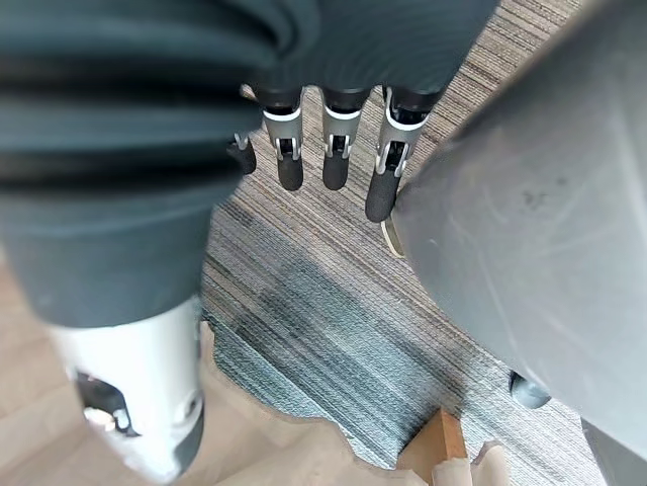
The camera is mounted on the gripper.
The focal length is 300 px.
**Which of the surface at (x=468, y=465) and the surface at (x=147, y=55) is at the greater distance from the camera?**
the surface at (x=468, y=465)

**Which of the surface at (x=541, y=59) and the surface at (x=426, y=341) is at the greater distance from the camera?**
the surface at (x=426, y=341)

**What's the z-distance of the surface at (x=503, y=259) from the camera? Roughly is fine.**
91 millimeters

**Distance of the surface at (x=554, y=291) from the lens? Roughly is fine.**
80 millimeters

